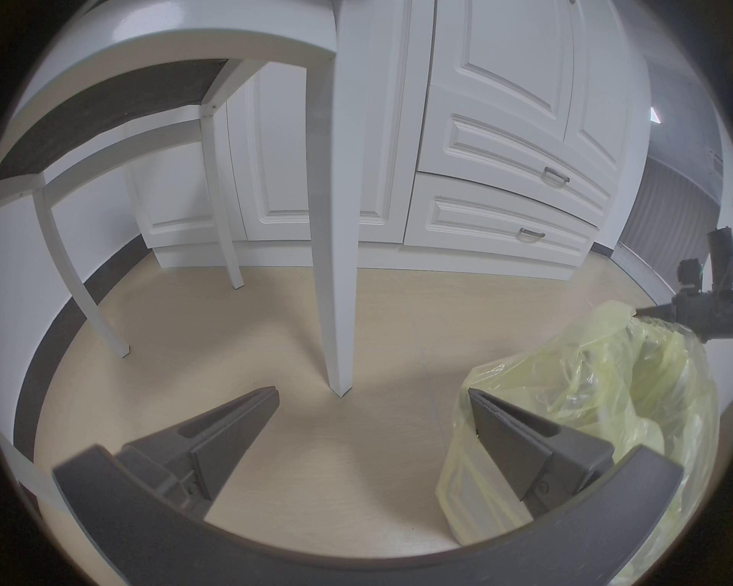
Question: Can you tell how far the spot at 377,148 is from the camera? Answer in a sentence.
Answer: Measured from the camera, the spot at 377,148 is 345 millimeters away.

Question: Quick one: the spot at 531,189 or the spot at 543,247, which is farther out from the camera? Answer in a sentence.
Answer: Out of the spot at 543,247 and the spot at 531,189, the one further from the camera is the spot at 543,247.

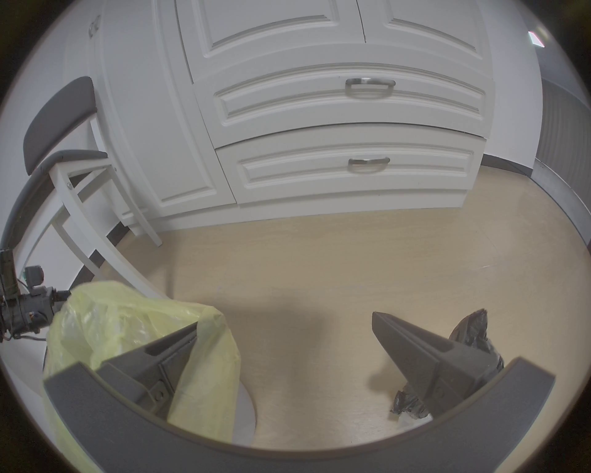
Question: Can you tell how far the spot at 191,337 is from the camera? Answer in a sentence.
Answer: Measured from the camera, the spot at 191,337 is 59 millimeters away.

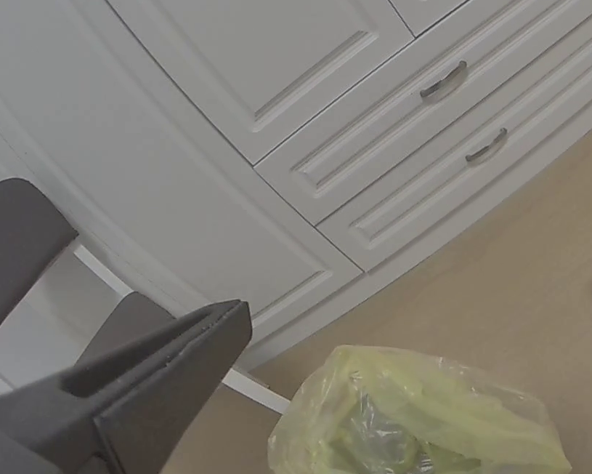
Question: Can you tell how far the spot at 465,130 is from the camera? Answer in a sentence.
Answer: Measured from the camera, the spot at 465,130 is 681 millimeters away.

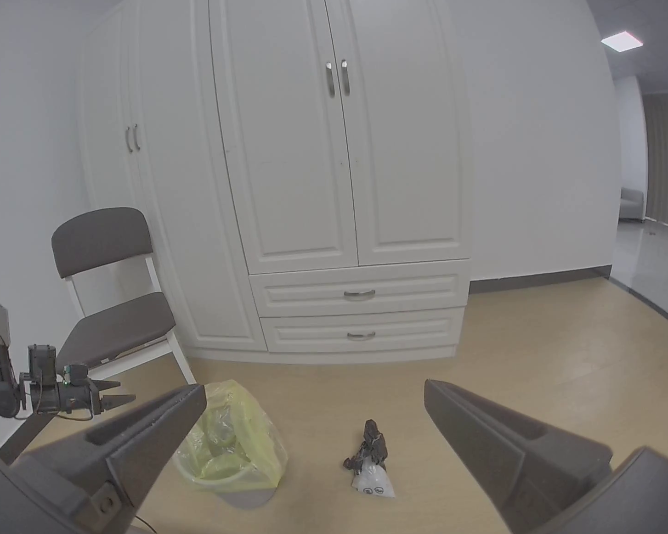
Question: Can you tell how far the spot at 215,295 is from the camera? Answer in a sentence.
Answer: Measured from the camera, the spot at 215,295 is 885 millimeters away.

